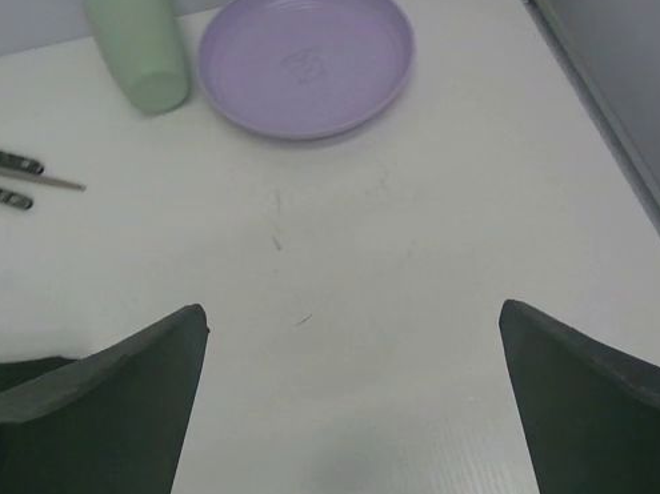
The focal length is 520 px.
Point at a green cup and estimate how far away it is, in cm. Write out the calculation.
Position in the image: (128, 1)
Edge pixels: (102, 53), (178, 28)
Apparent span = sqrt((178 - 102)^2 + (53 - 28)^2) = 80 px
Actual span: about 6.9 cm
Depth = focal length * actual span / apparent span = 520 * 6.9 / 80 = 44.9 cm
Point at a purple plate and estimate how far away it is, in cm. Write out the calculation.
Position in the image: (308, 53)
Edge pixels: (199, 66), (414, 47)
Apparent span = sqrt((414 - 199)^2 + (66 - 47)^2) = 216 px
Actual span: about 20.0 cm
Depth = focal length * actual span / apparent span = 520 * 20.0 / 216 = 48.1 cm
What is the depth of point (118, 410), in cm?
9.6
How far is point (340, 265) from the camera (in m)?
0.404
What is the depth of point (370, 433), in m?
0.348
